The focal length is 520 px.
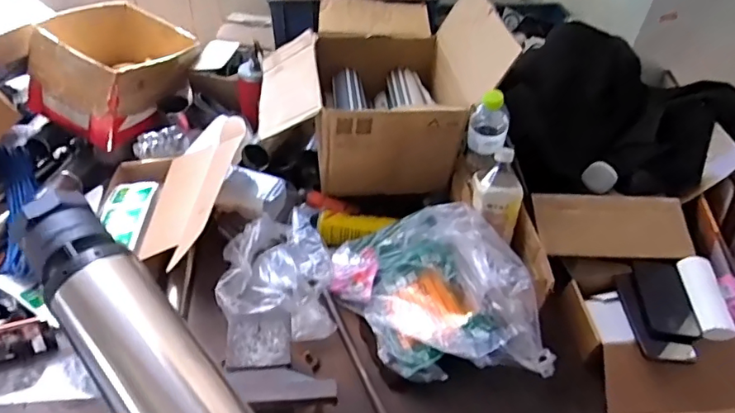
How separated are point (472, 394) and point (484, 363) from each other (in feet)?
0.237

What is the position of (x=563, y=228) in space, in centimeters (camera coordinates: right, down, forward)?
(37.4, 4.2, 102.0)

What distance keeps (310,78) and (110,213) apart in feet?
1.641

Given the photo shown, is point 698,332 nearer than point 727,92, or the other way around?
point 698,332

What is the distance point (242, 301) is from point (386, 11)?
72.0 centimetres

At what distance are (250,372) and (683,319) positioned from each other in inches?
27.42

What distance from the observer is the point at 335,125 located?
0.910 meters

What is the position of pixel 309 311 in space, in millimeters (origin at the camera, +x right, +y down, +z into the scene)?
(-98, 175, 861)

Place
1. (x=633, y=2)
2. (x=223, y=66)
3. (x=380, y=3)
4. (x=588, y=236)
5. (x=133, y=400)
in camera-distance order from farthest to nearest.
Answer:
(x=633, y=2) > (x=223, y=66) > (x=380, y=3) > (x=588, y=236) > (x=133, y=400)

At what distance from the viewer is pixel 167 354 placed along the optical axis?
0.312 metres

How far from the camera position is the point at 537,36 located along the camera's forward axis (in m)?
1.536

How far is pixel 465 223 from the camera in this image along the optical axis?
835 mm

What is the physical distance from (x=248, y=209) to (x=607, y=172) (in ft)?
2.317

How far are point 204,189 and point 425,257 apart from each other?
43.1cm

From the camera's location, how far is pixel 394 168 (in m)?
0.997

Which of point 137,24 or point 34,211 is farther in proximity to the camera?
point 137,24

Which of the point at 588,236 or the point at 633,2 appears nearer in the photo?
the point at 588,236

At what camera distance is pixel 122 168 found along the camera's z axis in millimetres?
1104

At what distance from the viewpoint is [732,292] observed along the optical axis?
2.951 ft

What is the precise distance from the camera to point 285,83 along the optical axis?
3.319ft

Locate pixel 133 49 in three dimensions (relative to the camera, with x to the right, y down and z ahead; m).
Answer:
(-0.629, -0.422, 1.356)

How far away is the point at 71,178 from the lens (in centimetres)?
113.8

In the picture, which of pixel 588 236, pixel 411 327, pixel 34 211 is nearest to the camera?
pixel 34 211
